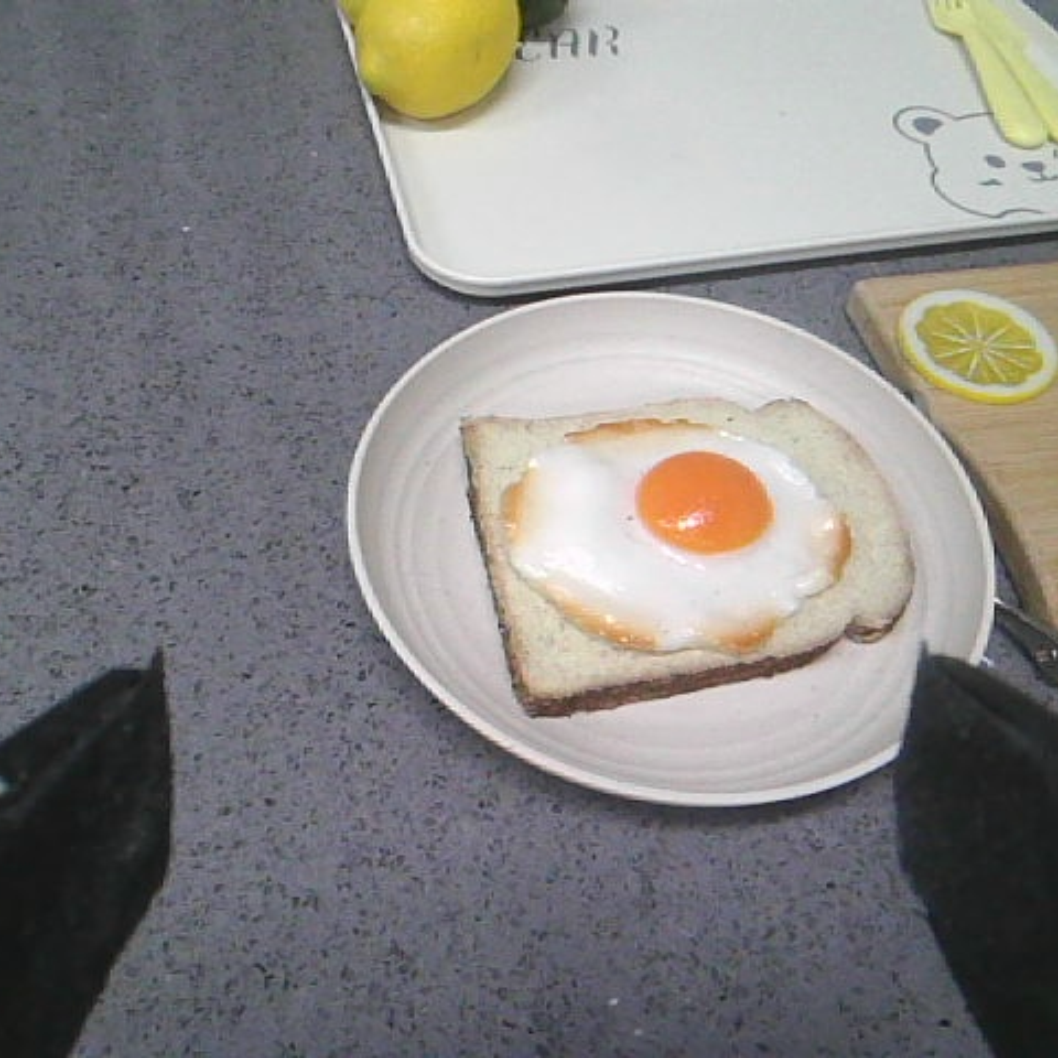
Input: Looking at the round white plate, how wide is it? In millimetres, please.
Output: 194 mm.
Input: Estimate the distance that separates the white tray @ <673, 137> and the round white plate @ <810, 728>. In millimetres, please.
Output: 313 mm.
